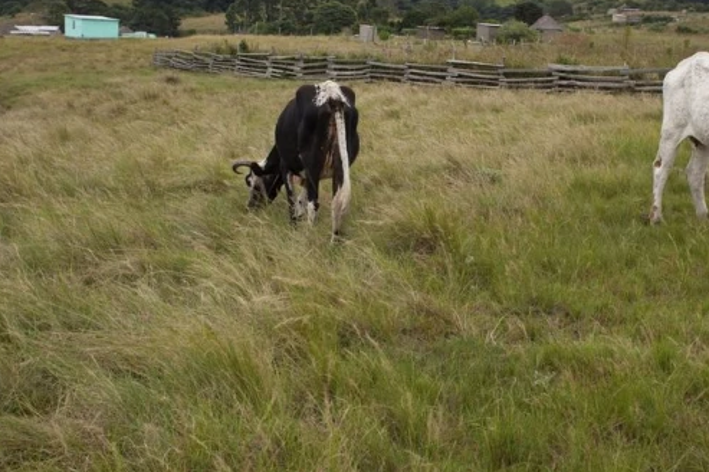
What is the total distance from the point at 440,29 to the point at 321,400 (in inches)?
1852

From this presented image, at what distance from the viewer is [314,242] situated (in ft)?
19.3

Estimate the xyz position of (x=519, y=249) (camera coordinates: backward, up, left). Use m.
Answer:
(-5.15, -0.11, -1.29)

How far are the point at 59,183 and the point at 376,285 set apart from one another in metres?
5.69

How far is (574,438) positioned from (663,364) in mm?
940

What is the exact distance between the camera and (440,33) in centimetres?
4519

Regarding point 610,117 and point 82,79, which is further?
point 82,79

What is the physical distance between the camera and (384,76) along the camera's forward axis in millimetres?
24328

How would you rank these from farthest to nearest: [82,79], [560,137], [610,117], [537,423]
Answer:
[82,79], [610,117], [560,137], [537,423]

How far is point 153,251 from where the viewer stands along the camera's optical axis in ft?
19.2

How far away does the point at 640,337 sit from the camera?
3.77 m

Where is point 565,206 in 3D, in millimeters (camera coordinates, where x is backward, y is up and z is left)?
(-6254, 282, -2024)

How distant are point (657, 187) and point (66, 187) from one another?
22.3ft

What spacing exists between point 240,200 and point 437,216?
3.11 meters

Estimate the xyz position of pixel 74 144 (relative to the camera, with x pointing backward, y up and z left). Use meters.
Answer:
(-11.57, 1.54, 4.66)

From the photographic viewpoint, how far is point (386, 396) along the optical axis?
10.8 feet

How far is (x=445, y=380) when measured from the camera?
3.49 metres

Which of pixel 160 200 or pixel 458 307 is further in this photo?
pixel 160 200

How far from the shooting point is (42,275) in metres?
5.46

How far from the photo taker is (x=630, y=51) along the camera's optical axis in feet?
73.7

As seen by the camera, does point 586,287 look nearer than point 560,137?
Yes

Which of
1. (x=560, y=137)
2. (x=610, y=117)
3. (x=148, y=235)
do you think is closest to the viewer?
(x=148, y=235)

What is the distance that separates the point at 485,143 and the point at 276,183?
354 cm
